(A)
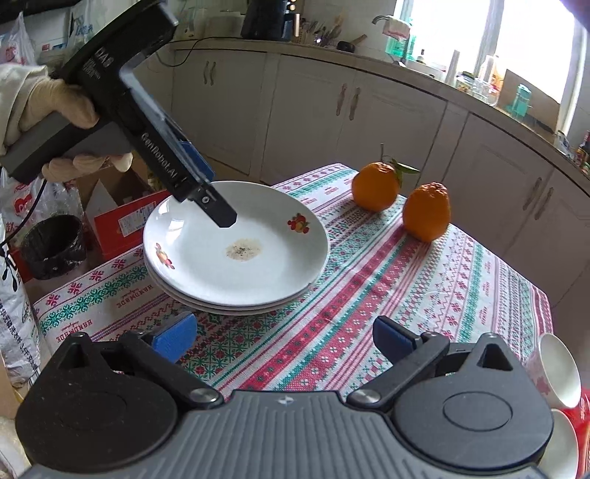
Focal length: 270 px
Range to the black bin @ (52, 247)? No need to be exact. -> roughly 71cm
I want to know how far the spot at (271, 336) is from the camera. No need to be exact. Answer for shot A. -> roughly 24cm
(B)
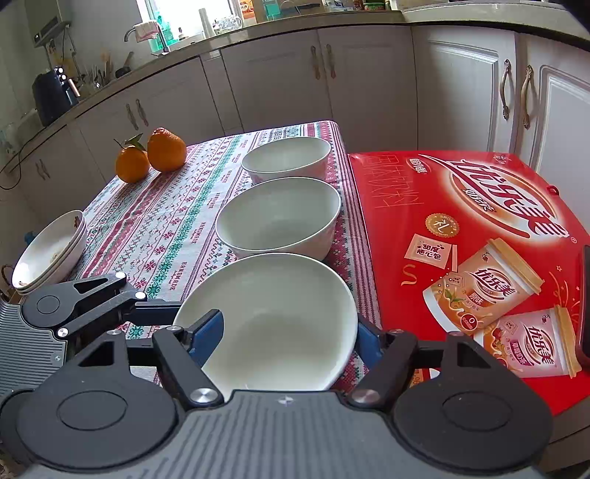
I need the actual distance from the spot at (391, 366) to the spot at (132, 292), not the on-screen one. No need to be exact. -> roughly 17cm
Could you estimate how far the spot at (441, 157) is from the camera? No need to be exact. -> roughly 37cm
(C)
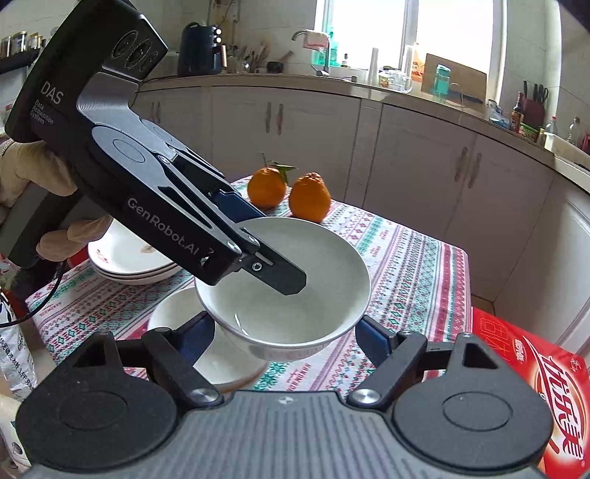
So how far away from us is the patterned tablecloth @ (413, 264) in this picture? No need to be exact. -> roughly 45cm
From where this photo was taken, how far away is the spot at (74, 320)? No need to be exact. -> roughly 27cm
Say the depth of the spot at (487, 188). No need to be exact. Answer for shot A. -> roughly 80cm
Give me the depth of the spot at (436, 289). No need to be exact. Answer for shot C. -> roughly 40cm
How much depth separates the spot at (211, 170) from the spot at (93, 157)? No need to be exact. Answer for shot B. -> roughly 68cm
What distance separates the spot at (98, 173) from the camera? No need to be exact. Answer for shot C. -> roughly 8cm
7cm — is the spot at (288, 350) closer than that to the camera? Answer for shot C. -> no
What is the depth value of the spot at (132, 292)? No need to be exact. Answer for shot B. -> roughly 17cm
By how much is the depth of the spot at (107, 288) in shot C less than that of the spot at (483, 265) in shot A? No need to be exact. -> 7cm
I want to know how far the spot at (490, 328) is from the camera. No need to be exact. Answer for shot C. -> roughly 34cm
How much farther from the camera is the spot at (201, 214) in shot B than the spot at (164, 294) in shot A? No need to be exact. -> 11cm
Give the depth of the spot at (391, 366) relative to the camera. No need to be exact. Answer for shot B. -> roughly 7cm
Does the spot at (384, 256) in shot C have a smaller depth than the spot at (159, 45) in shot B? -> yes
